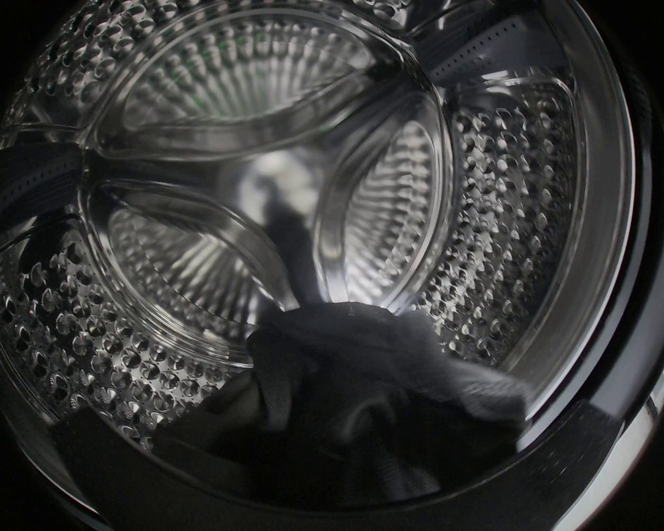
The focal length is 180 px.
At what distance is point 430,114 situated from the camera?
17.6 centimetres

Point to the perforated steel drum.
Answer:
[499, 206]
